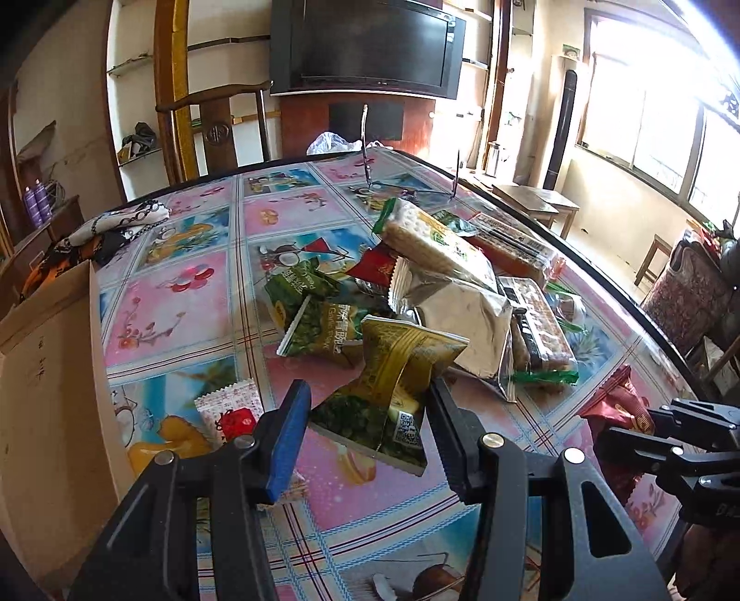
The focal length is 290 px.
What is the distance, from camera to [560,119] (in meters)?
1.687

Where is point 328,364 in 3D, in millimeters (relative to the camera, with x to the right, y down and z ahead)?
(-26, 34, 177)

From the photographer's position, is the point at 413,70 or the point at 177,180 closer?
the point at 177,180

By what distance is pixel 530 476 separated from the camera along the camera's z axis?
0.200ft

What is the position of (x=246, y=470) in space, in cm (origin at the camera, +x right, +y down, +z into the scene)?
(-3.4, 4.4, 6.5)

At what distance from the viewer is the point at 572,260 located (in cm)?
29.2

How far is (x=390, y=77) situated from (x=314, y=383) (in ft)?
5.742

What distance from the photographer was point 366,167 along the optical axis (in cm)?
47.9

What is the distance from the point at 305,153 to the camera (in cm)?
141.7

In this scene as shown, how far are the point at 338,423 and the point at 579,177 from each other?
302.9 centimetres

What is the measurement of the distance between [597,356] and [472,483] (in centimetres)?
20.5

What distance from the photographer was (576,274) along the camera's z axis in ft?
0.843

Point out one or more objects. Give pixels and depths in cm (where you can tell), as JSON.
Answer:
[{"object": "silver pouch", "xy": [467, 324], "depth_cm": 16.6}, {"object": "cracker pack", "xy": [435, 241], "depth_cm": 19.3}, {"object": "small white-and-red packet", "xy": [231, 412], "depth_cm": 13.1}, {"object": "yellow-and-green snack packet", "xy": [398, 365], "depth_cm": 10.7}, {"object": "flowered tablecloth", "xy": [176, 315], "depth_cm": 20.1}, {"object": "cardboard box", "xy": [46, 393]}]

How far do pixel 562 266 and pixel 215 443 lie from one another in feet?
1.100

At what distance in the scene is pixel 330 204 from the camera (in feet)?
1.192

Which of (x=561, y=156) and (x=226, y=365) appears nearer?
(x=226, y=365)

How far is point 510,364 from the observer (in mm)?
165

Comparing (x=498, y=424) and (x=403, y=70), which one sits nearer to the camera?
(x=498, y=424)
